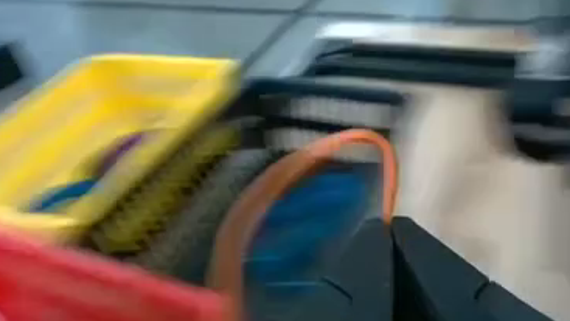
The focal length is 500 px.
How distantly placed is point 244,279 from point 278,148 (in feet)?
0.329

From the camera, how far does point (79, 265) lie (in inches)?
8.12

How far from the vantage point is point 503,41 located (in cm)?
67.9

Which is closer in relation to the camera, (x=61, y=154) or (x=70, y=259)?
(x=70, y=259)

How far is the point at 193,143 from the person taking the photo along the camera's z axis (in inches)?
11.27

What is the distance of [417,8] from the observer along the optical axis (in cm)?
294.2

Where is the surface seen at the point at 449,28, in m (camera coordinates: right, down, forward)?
(0.254, -0.204, 0.747)

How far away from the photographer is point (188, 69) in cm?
34.4

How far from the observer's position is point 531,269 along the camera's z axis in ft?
1.267

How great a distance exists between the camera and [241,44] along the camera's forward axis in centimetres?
295.5

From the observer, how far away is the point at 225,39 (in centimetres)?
305.3

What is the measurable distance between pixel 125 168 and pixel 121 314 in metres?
0.073

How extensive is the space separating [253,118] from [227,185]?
4.7 centimetres

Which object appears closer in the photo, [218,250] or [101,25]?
[218,250]

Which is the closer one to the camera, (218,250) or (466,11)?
(218,250)

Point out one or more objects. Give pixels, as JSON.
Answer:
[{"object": "thin orange rubber band", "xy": [311, 168]}]

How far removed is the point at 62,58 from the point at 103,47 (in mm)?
238

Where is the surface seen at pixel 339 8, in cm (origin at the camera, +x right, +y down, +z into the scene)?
(34.7, -96.0, 313.3)
